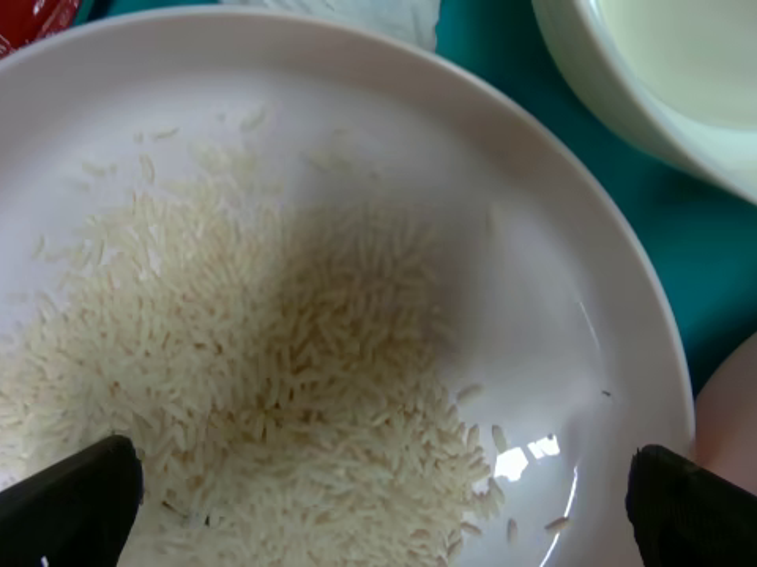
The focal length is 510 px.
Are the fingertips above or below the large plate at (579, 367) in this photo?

Below

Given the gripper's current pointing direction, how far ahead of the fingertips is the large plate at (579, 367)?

30mm

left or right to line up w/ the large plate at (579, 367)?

Right

